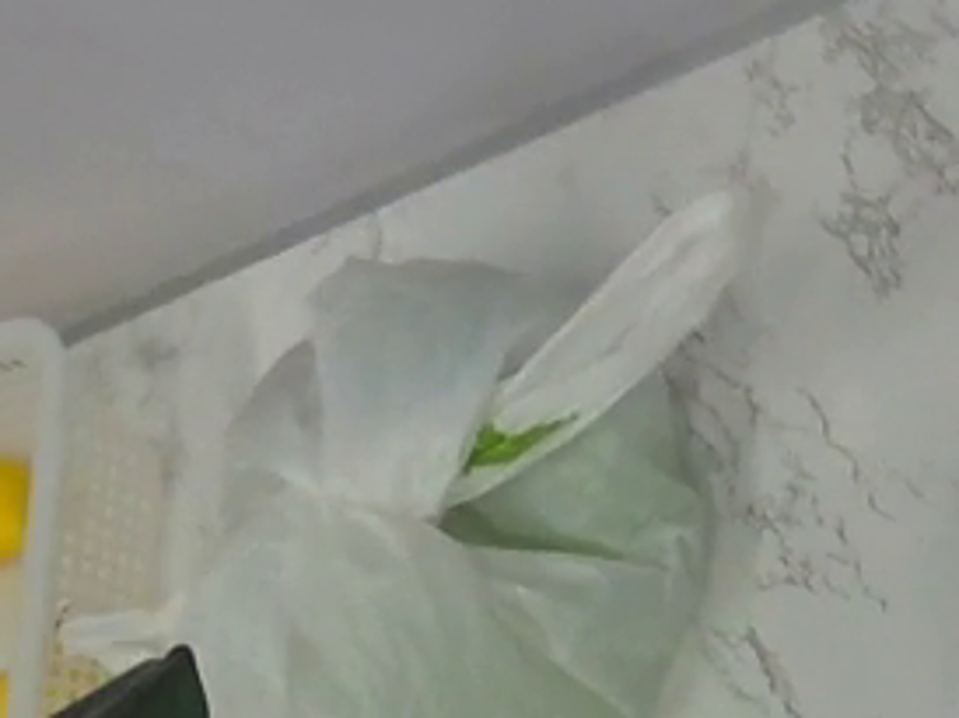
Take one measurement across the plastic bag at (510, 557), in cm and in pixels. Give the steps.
Real size: about 19.1 cm
Edge pixels: (267, 375), (662, 671)
Apparent size = sqrt((662 - 267)^2 + (671 - 375)^2) = 494 px
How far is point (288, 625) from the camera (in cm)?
47.1
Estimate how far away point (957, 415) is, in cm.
51.0
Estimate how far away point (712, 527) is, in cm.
55.3
